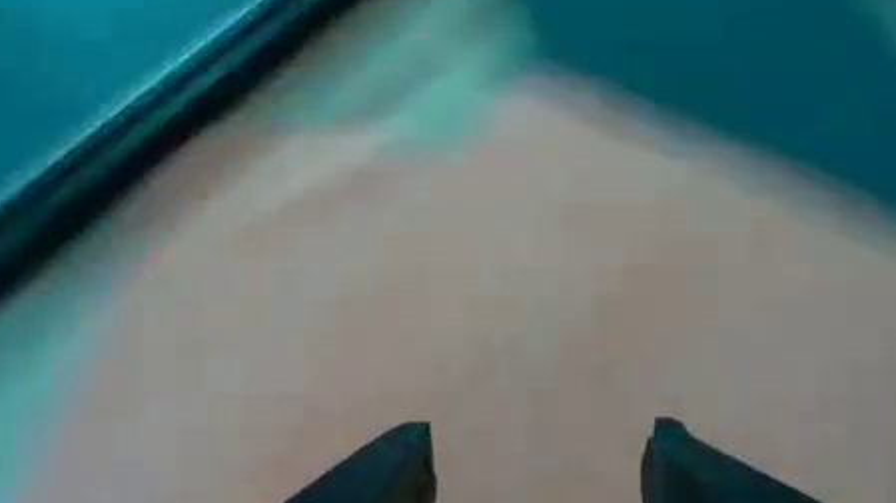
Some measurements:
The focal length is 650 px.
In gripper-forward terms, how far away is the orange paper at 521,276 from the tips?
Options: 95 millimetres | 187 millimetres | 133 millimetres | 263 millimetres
187 millimetres

